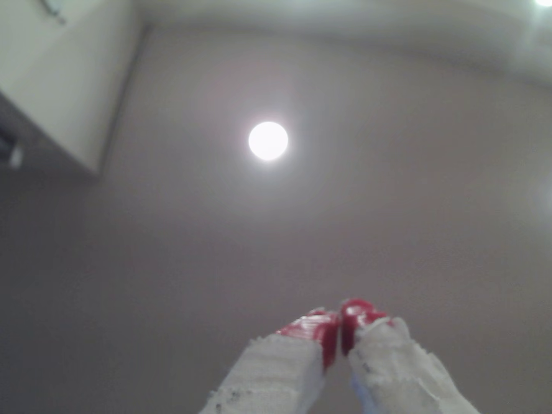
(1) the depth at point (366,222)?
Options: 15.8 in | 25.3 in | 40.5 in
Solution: 40.5 in
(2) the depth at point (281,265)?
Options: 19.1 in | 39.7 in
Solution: 39.7 in
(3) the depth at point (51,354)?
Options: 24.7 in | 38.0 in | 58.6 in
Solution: 38.0 in
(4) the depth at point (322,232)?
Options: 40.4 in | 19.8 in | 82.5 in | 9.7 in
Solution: 40.4 in
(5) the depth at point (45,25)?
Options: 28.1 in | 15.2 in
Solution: 28.1 in
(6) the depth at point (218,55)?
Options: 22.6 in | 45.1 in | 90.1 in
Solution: 45.1 in
